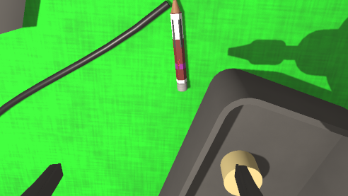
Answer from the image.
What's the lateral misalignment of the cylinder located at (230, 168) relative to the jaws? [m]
Right by 0.064 m
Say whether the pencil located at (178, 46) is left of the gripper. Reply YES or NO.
NO
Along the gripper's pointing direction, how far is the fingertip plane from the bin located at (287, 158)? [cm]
15.3 cm
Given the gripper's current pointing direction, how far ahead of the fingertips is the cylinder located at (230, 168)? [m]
0.131 m
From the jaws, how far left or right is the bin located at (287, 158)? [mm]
Right by 135 mm
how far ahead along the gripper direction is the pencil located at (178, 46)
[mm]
147 mm
